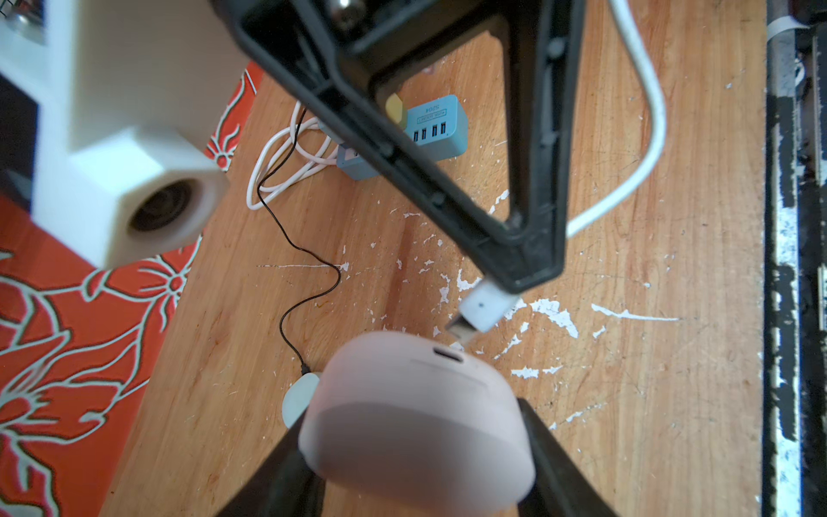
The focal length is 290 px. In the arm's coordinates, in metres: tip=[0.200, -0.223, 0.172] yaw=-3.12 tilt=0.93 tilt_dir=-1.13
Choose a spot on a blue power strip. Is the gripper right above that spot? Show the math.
Blue power strip: at (437, 121)
Going straight down, the gripper lands at: (418, 414)
Gap right in the image ≈ -0.043 m, after correcting for the viewing angle (in raw pixels, the point is right of the landing spot)
Gap up in the image ≈ 0.231 m
Image right, in the arm's axes = (cos(yaw), sin(yaw)) = (cos(-3.12), sin(-3.12)) = (-1.000, -0.022)
Image up, in the arm's axes = (-sin(yaw), cos(yaw)) = (0.022, -1.000)
Move = gap right * image right + gap up * image up = -0.043 * (-1.000, -0.022) + 0.231 * (0.022, -1.000) = (0.048, -0.230) m
Goal = tip + move = (0.200, -0.223) + (0.048, -0.230) = (0.248, -0.453) m
Distance to move = sqrt(0.048^2 + (-0.230)^2) = 0.235 m
Lined up (within 0.02 m)? 0.235 >= 0.02, so no
